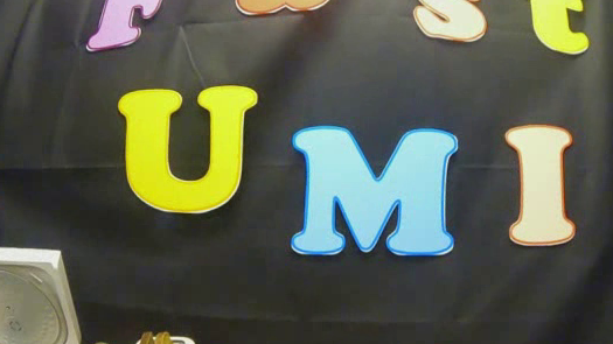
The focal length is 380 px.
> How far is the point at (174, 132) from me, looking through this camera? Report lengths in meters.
Around 0.795 meters.
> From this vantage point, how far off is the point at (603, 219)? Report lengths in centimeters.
The point at (603, 219) sits about 66.4 centimeters away.
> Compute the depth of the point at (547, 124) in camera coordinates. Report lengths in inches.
That's 28.6 inches.
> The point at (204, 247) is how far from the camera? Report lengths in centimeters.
77.5 centimeters from the camera.
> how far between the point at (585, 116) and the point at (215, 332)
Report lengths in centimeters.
Estimated: 105.4 centimeters.
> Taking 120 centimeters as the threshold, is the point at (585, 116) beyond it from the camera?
nope
